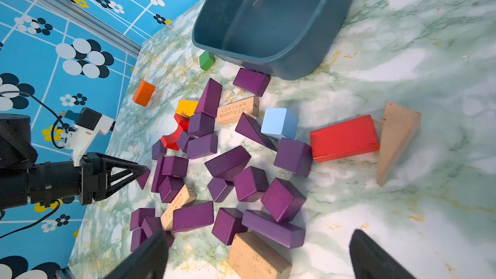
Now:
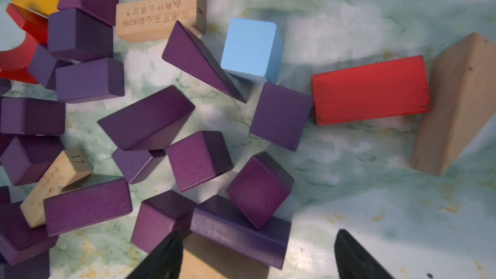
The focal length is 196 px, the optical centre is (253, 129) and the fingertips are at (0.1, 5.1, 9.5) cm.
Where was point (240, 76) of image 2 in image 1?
[271, 136]
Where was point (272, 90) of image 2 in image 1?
[285, 141]
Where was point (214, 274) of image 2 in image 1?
[252, 252]
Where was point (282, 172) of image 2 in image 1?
[296, 191]
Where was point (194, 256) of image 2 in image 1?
[242, 241]
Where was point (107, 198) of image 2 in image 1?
[202, 212]
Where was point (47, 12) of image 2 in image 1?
[189, 115]
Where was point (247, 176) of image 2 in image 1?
[271, 189]
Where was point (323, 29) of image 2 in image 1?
[319, 106]
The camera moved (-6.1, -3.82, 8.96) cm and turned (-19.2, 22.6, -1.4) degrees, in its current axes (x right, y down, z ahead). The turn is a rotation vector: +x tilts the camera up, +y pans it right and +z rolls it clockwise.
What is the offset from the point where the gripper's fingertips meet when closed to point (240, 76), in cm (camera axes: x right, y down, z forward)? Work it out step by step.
In image 1: (271, 136)
Lens distortion: small
With the camera's turn undone = (271, 136) rotated by (19.2, -22.6, 1.4) degrees = (191, 66)
Disparity in x = 191 − 240 = -49 px
Pixels from centre = 191 − 253 = -62 px
Depth = (focal length × move right − pixels from centre × move ahead) / disparity = (196 × (-6.1) − (-62) × 8.96) / (-49) = (-1195.6 − (-555.52)) / (-49) = -640.08 / (-49) = 13.1 cm
Right of the camera ≈ -0.9 cm
Down from the camera ≈ -3.3 cm
Offset = (right, down, depth) − fingertips = (-0.9, -3.3, 13.1) − (0.1, 5.1, 9.5) = (-1.0, -8.4, 3.6) cm
Would closing now pinch that exact spot? no
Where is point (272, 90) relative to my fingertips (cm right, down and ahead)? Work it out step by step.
In image 1: (285, 141)
Lens distortion: small
With the camera's turn undone = (285, 141) rotated by (19.2, -22.6, 1.4) degrees = (206, 73)
Disparity in x = 206 − 272 = -66 px
Pixels from centre = 206 − 253 = -47 px
Depth = (focal length × move right − pixels from centre × move ahead) / disparity = (196 × (-6.1) − (-47) × 8.96) / (-66) = (-1195.6 − (-421.12)) / (-66) = -774.48 / (-66) = 11.7 cm
Right of the camera ≈ 1.2 cm
Down from the camera ≈ -2.2 cm
Offset = (right, down, depth) − fingertips = (1.2, -2.2, 11.7) − (0.1, 5.1, 9.5) = (1.1, -7.3, 2.2) cm
Would closing now pinch that exact spot? no
